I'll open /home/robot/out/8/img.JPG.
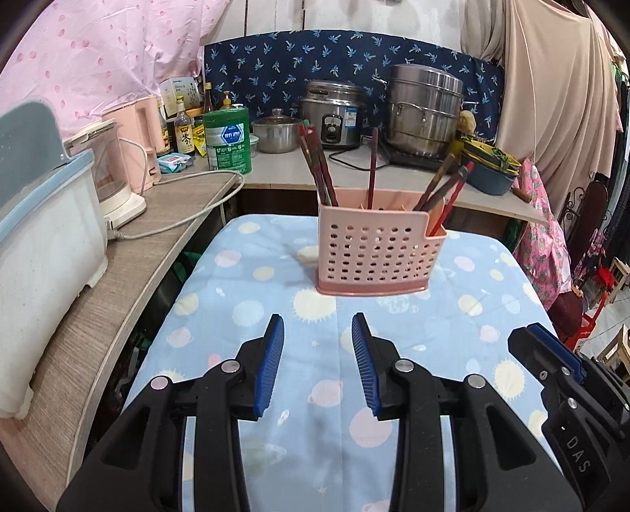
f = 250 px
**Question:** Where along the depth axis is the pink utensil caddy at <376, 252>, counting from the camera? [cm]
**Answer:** 31.8

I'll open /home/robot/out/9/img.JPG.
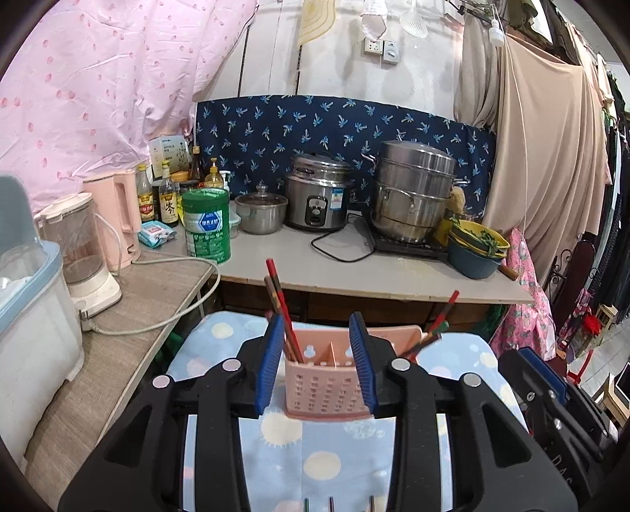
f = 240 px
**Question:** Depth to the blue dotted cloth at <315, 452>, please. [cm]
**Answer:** 25.9

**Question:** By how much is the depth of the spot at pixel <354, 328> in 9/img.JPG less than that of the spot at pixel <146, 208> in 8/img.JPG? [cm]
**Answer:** 33.4

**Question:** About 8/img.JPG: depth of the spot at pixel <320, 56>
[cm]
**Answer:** 80.5

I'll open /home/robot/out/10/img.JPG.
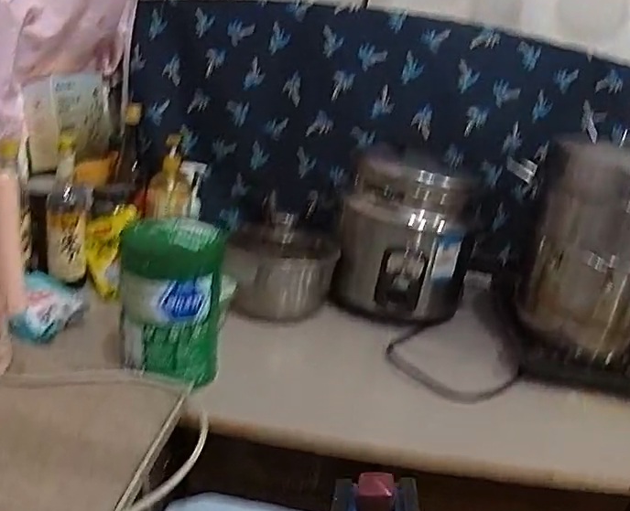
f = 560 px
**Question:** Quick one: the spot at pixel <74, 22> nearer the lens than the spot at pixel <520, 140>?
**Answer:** Yes

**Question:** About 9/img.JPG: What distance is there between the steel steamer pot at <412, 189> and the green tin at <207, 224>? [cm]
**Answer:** 59.1

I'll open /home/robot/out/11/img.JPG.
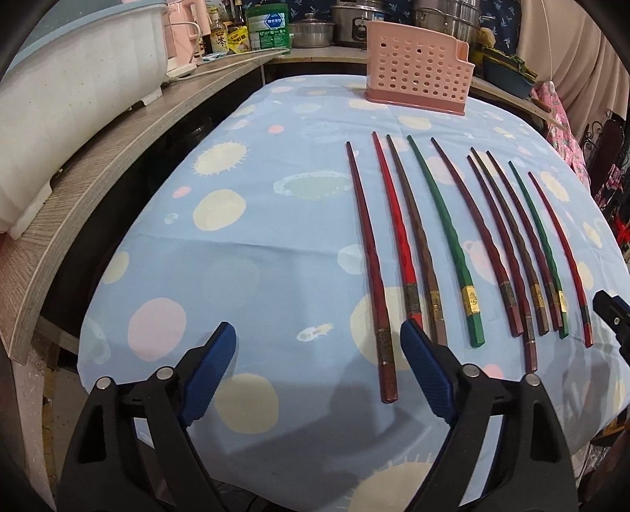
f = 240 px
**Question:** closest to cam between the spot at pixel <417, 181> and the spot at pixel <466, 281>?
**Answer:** spot at pixel <466, 281>

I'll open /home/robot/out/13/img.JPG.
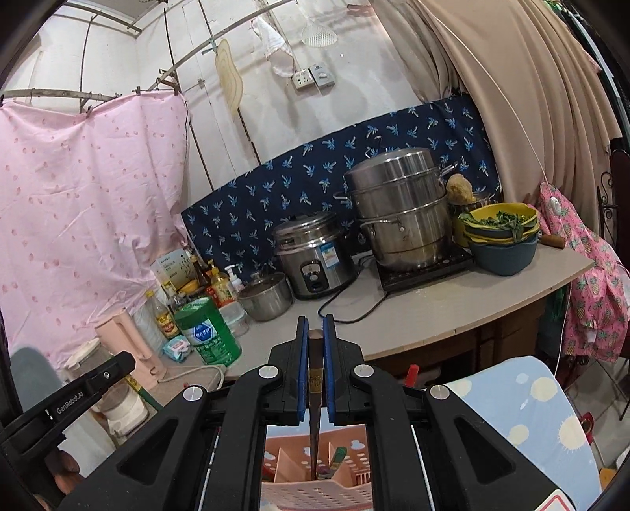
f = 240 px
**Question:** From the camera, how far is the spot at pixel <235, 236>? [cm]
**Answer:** 110.3

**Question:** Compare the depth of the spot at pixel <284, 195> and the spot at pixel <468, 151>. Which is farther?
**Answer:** spot at pixel <284, 195>

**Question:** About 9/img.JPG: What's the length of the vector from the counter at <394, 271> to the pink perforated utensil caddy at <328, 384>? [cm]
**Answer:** 48.5

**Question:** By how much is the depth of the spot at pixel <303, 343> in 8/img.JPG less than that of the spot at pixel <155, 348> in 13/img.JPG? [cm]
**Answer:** 47.0

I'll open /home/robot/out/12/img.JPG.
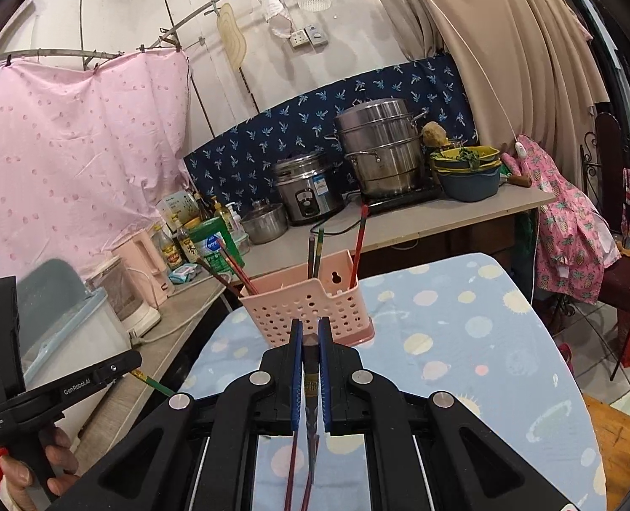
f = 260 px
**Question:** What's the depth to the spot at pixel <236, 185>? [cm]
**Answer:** 129.2

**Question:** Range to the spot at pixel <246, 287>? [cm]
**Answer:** 43.4

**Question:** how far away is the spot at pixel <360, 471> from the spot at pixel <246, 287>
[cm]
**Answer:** 33.4

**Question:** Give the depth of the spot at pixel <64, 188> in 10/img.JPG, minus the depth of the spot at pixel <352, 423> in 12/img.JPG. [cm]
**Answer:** 78.5

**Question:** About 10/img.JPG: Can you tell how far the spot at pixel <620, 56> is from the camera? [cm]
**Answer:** 107.1

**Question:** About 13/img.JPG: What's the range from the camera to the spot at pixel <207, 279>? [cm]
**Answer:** 100.6

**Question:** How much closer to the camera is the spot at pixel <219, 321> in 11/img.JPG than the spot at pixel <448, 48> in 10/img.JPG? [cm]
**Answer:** 88.5

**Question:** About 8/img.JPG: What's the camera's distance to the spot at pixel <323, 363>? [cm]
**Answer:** 27.8

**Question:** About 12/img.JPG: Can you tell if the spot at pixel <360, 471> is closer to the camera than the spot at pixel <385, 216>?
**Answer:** Yes

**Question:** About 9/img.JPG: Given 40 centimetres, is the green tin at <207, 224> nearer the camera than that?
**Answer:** No

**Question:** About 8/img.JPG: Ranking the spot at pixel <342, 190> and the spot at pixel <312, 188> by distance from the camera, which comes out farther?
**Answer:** spot at pixel <312, 188>

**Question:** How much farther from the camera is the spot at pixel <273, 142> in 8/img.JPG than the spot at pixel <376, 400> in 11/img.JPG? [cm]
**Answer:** 67.0

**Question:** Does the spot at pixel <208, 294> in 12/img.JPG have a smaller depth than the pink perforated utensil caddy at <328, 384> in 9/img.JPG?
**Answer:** No

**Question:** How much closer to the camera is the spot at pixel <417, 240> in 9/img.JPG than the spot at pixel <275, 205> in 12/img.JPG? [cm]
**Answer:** 23.5

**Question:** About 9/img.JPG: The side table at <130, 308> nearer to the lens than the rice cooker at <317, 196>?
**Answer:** Yes

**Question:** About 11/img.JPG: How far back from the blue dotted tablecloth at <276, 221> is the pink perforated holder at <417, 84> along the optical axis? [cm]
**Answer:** 11.7

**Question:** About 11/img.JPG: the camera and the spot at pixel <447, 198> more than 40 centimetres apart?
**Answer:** No

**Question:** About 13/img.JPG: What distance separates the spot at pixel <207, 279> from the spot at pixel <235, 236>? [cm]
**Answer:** 24.3

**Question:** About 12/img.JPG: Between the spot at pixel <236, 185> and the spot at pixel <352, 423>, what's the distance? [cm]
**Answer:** 136.7

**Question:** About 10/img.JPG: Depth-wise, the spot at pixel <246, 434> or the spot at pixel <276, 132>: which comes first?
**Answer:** spot at pixel <246, 434>

